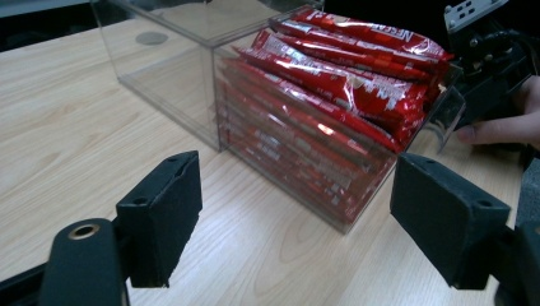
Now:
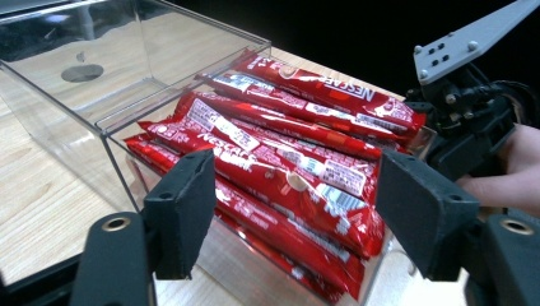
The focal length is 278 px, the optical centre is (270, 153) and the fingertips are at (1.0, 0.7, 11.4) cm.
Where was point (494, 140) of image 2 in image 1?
[511, 84]
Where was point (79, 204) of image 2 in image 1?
[161, 128]
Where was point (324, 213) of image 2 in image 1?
[375, 99]
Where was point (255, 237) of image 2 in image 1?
[321, 120]
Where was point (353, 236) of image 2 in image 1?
[398, 109]
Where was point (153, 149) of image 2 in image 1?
[243, 63]
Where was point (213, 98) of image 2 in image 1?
[282, 37]
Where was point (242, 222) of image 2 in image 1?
[312, 110]
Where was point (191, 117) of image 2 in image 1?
[267, 48]
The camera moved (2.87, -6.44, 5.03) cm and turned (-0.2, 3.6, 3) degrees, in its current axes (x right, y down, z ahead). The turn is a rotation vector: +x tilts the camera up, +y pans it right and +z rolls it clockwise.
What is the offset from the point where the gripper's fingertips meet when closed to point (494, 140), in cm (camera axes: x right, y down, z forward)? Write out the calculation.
Match in image 1: (511, 84)
Lens distortion: small
Without the rotation = (511, 84) rotated by (0.2, -3.6, -3) degrees = (478, 75)
Disparity in y = 75 − 140 = -65 px
Pixels from centre = 75 − 153 = -78 px
Depth = (focal length × move down − pixels from centre × move ahead) / disparity = (278 × (-6.44) − (-78) × 5.03) / (-65) = (-1790.32 − (-392.34)) / (-65) = -1397.98 / (-65) = 21.5 cm
Right of the camera ≈ 17.6 cm
Down from the camera ≈ -1.0 cm
From the fingertips = (right, down, depth) − fingertips = (17.6, -1.0, 21.5) − (1.0, 0.7, 11.4) = (16.6, -1.7, 10.1) cm
Between the fingers? no
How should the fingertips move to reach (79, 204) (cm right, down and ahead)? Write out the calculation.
Match in image 1: (161, 128)
Lens distortion: small
Without the rotation = (161, 128) rotated by (0.2, -3.6, -3) degrees = (139, 133)
Disparity in y = 133 − 204 = -71 px
Pixels from centre = 133 − 153 = -20 px
Depth = (focal length × move down − pixels from centre × move ahead) / disparity = (278 × (-6.44) − (-20) × 5.03) / (-71) = (-1790.32 − (-100.6)) / (-71) = -1689.72 / (-71) = 23.8 cm
Right of the camera ≈ -16.5 cm
Down from the camera ≈ 4.5 cm
From the fingertips = (right, down, depth) − fingertips = (-16.5, 4.5, 23.8) − (1.0, 0.7, 11.4) = (-17.5, 3.8, 12.4) cm
Between the fingers? no
